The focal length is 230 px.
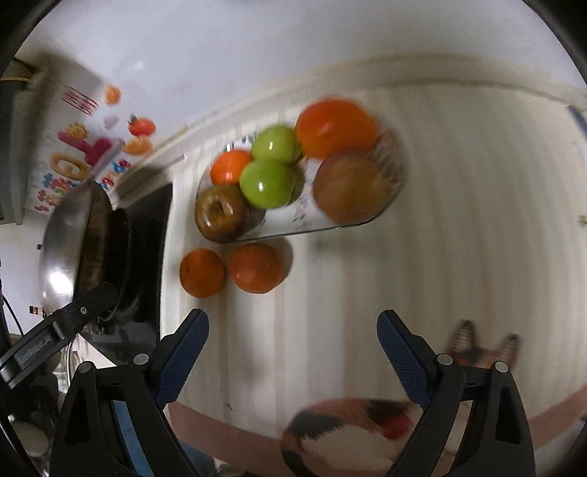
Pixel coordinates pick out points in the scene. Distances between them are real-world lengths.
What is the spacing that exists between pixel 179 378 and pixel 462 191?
288 millimetres

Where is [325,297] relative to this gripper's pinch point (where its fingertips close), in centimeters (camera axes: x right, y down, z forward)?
(3.4, 1.4, 10.3)

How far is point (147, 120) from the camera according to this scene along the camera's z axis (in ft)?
1.000

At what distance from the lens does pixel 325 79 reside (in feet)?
0.842

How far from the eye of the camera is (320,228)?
0.753ft

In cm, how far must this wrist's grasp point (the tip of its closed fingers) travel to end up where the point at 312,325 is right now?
11.3

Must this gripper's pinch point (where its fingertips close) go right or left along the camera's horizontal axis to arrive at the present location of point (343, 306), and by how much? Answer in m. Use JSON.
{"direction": "right", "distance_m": 0.052}

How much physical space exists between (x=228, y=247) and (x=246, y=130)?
0.204 m

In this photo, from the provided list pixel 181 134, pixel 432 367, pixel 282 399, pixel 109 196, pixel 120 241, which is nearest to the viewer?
pixel 432 367

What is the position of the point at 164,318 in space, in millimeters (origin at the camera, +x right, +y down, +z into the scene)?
(-214, 117, 328)

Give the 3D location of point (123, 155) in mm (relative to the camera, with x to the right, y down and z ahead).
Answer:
(-383, -214, 378)

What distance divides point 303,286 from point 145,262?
1.068 feet

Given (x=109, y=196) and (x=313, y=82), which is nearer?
(x=313, y=82)

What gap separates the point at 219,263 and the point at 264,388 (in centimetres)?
16.5

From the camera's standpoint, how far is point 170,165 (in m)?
0.425

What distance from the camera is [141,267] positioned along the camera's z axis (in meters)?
0.373

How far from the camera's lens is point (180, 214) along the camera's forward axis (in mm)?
361

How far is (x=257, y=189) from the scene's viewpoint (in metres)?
0.230

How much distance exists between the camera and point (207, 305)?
0.294 meters

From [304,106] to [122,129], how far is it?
1.153ft

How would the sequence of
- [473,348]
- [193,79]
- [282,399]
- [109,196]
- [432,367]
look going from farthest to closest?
[109,196] → [193,79] → [282,399] → [473,348] → [432,367]

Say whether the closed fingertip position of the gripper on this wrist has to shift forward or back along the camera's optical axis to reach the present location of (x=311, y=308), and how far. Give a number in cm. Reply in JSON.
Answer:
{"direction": "forward", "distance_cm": 10.7}

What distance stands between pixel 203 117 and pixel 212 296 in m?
0.305

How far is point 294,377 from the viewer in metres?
0.225

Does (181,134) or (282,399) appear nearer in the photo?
(282,399)

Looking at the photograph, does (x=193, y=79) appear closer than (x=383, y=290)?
No

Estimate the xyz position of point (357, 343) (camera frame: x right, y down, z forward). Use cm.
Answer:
(6.7, 9.5, 20.8)
